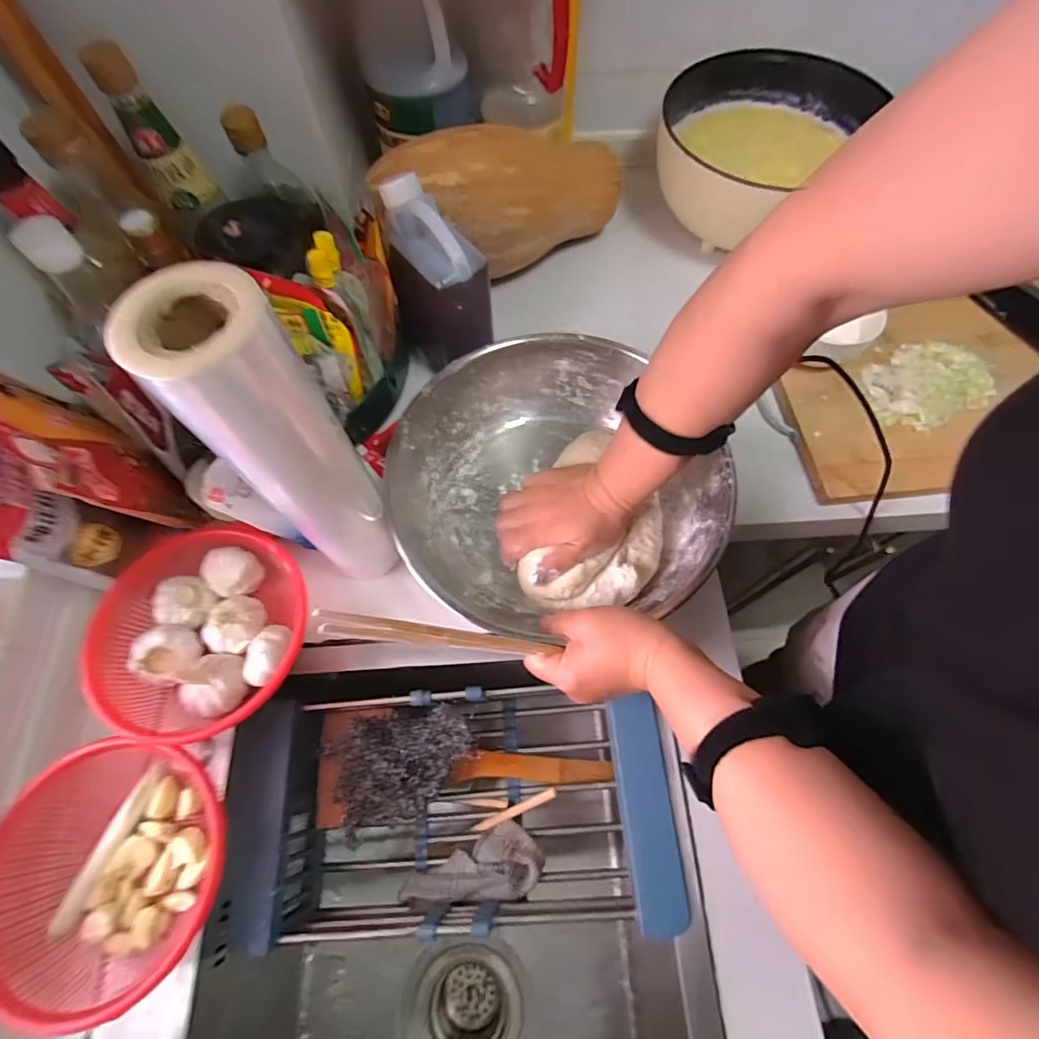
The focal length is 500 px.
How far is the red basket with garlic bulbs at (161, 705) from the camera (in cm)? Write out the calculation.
Edge pixels: (85, 634), (305, 634)
Real size: about 19.1 cm
Size in the image = 305 - 85 = 220 px
Depth = focal length * real size / size in the image = 500 * 19.1 / 220 = 43.4 cm
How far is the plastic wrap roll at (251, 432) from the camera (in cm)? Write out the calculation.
Edge pixels: (114, 302), (396, 563)
Real size: about 27.5 cm
Size in the image = sqrt((396 - 114)^2 + (563 - 302)^2) = 384 px
Depth = focal length * real size / size in the image = 500 * 27.5 / 384 = 35.8 cm
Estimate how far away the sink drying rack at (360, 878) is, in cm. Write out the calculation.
Edge pixels: (230, 823), (674, 806)
Real size: about 40.7 cm
Size in the image = sqrt((674 - 230)^2 + (823 - 806)^2) = 444 px
Depth = focal length * real size / size in the image = 500 * 40.7 / 444 = 45.8 cm
